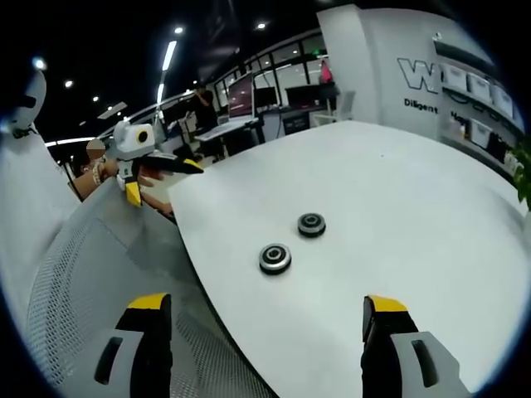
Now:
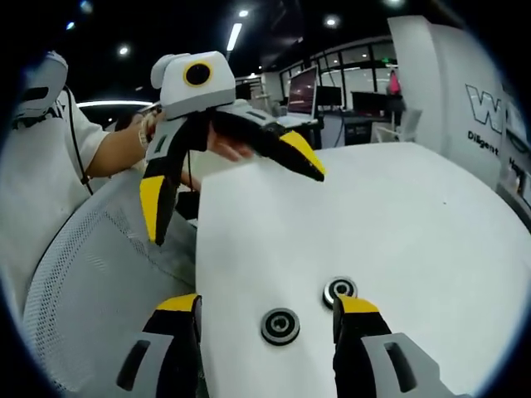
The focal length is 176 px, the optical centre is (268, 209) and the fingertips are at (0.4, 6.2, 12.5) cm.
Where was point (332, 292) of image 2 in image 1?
[304, 222]
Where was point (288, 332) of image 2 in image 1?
[282, 258]
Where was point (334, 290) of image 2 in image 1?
[305, 221]
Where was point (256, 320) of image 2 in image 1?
[253, 264]
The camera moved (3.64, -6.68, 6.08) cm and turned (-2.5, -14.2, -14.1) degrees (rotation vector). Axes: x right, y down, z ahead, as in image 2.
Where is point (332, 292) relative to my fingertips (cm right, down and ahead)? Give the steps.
Same point in image 1: (304, 222)
Lens distortion: too large to triangulate
Depth by eye ≈ 18.0 cm
Right of the camera ≈ 7.5 cm
Down from the camera ≈ 9.7 cm
From the fingertips = (right, down, depth) - fingertips = (7.5, 9.7, 18.0) - (0.4, 6.2, 12.5) = (7.1, 3.5, 5.5) cm
Is that point where the fingertips would close? no
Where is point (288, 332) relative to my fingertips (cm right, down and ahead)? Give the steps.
Same point in image 1: (282, 258)
Lens distortion: too large to triangulate
Depth by eye ≈ 15.0 cm
Right of the camera ≈ 2.1 cm
Down from the camera ≈ 12.8 cm
From the fingertips = (right, down, depth) - fingertips = (2.1, 12.8, 15.0) - (0.4, 6.2, 12.5) = (1.7, 6.6, 2.5) cm
Is that point where the fingertips would close? no
